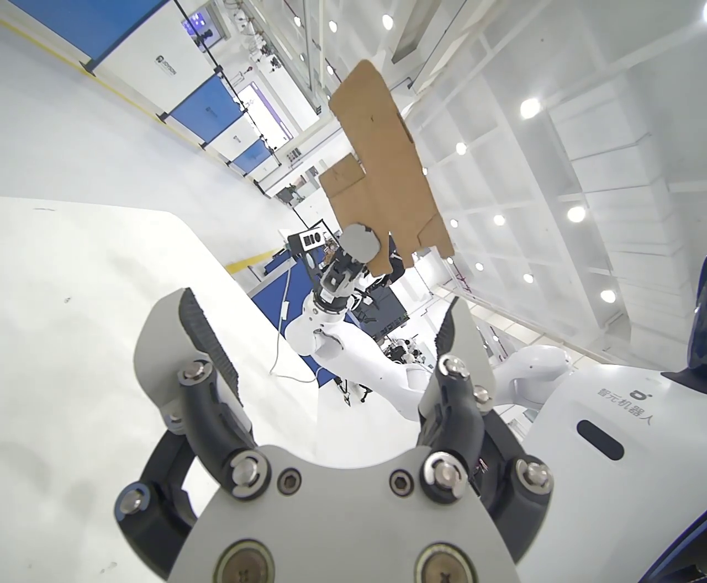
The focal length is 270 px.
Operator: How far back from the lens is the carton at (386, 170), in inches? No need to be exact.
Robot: ~13 in
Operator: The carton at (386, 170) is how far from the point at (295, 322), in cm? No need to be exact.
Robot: ~30 cm
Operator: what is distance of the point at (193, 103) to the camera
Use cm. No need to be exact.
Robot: ~348 cm
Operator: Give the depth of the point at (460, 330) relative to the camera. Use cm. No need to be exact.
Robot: ~10 cm
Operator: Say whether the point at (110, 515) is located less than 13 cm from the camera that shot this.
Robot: no
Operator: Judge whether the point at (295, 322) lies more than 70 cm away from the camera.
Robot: no
